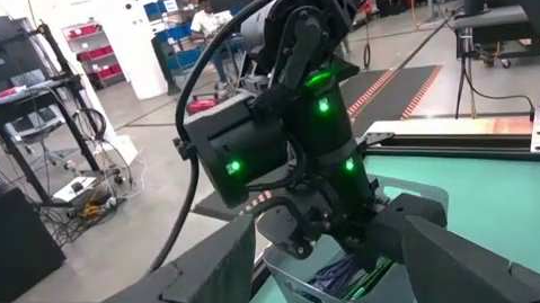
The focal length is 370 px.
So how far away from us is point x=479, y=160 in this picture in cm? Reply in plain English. That's 57.8cm.
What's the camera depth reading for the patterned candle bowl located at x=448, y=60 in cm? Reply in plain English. I can't tell, because I don't see any patterned candle bowl.
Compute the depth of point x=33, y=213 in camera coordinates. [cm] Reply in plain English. 219.0cm from the camera.
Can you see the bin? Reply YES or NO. YES
